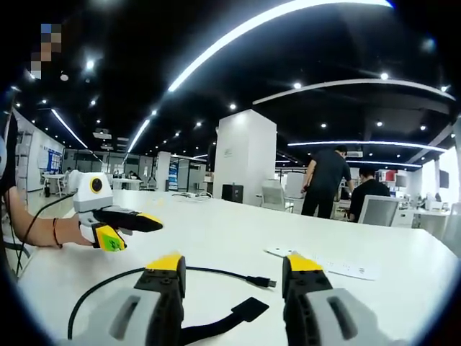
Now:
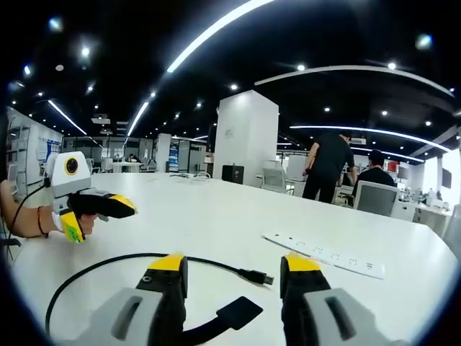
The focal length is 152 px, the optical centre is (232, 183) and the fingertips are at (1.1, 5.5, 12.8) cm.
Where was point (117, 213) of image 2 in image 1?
[144, 228]
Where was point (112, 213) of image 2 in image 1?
[139, 228]
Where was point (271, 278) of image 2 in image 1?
[275, 282]
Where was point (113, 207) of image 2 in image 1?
[140, 223]
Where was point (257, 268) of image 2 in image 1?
[261, 275]
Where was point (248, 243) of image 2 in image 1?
[252, 256]
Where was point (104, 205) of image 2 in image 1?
[131, 221]
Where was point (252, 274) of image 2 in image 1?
[258, 279]
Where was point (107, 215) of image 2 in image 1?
[133, 230]
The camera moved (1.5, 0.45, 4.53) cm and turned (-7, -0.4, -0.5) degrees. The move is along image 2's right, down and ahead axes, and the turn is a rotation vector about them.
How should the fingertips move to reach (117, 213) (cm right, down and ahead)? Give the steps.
In image 1: (144, 228)
Lens distortion: too large to triangulate
Depth by eye ≈ 14.9 cm
Right of the camera ≈ -14.6 cm
Down from the camera ≈ 3.9 cm
From the fingertips = (right, down, depth) - fingertips = (-14.6, 3.9, 14.9) - (1.1, 5.5, 12.8) = (-15.7, -1.6, 2.1) cm
Between the fingers? no
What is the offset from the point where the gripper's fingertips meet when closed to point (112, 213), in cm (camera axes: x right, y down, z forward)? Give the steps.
In image 1: (139, 228)
Lens distortion: too large to triangulate
Depth by eye ≈ 15.0 cm
Right of the camera ≈ -15.7 cm
Down from the camera ≈ 4.0 cm
From the fingertips = (right, down, depth) - fingertips = (-15.7, 4.0, 15.0) - (1.1, 5.5, 12.8) = (-16.8, -1.5, 2.2) cm
Between the fingers? no
